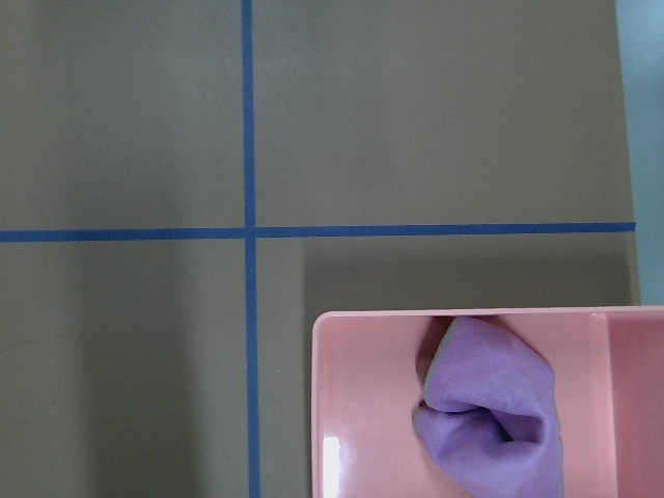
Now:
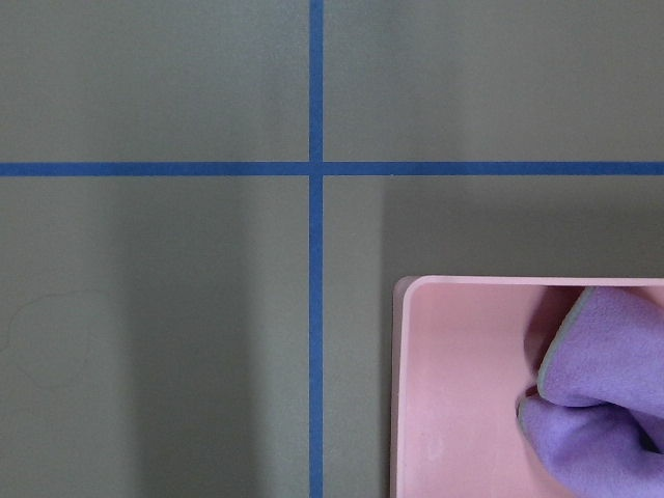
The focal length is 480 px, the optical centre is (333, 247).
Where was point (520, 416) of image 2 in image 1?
[415, 423]
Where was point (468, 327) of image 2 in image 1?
[372, 354]
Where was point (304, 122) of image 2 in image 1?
[240, 197]
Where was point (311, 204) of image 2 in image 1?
[246, 261]
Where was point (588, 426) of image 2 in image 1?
[464, 427]
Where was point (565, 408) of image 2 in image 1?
[447, 413]
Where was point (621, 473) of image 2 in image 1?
[484, 458]
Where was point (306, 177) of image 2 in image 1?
[242, 240]
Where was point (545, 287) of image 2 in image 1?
[427, 319]
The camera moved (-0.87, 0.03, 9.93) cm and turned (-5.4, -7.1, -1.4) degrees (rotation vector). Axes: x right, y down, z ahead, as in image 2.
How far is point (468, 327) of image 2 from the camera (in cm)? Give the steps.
Same point in image 1: (372, 354)
Lens distortion: small
With the camera's turn undone = (372, 354) rotated by (5.4, 7.1, 1.4) degrees = (430, 310)
Disparity in x = 430 - 468 = -38 px
Pixels from centre = 430 - 333 = 97 px
Depth = (focal length * move right - pixels from centre * move ahead) / disparity = (480 * (-0.87) - 97 * 9.93) / (-38) = (-417.6 - 963.21) / (-38) = -1380.81 / (-38) = 36.3 cm
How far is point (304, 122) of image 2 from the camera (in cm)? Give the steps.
Same point in image 1: (240, 197)
Lens distortion: small
With the camera's turn undone = (240, 197) rotated by (5.4, 7.1, 1.4) degrees = (302, 150)
Disparity in y = 150 - 122 = 28 px
Pixels from centre = 150 - 247 = -97 px
Depth = (focal length * move down - pixels from centre * move ahead) / disparity = (480 * 0.03 - (-97) * 9.93) / 28 = (14.4 - (-963.21)) / 28 = 977.61 / 28 = 34.9 cm
